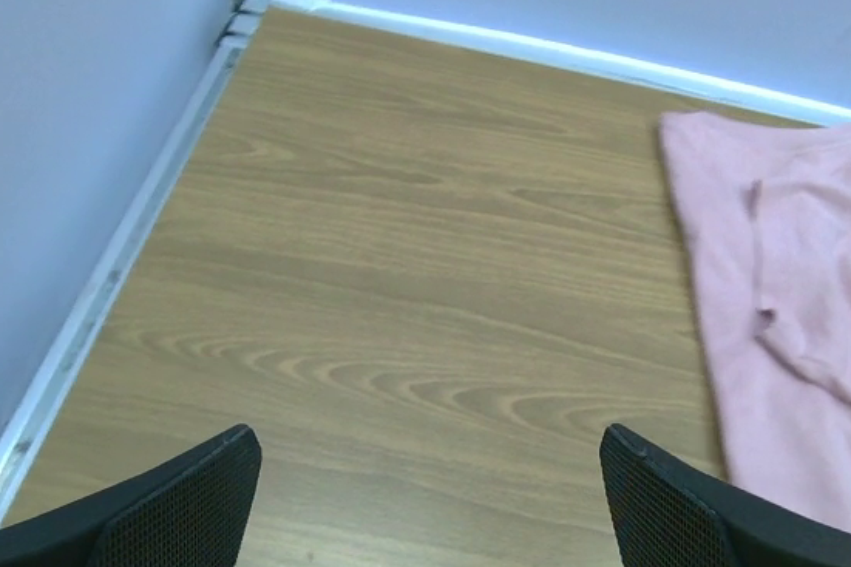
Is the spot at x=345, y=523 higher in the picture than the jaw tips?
No.
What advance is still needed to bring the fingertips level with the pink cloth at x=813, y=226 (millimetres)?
Estimated 287 millimetres.
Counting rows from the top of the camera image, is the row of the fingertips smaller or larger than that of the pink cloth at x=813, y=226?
The row number is larger for the fingertips.
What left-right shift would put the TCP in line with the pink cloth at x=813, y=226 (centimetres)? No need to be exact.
28 centimetres right, approximately.
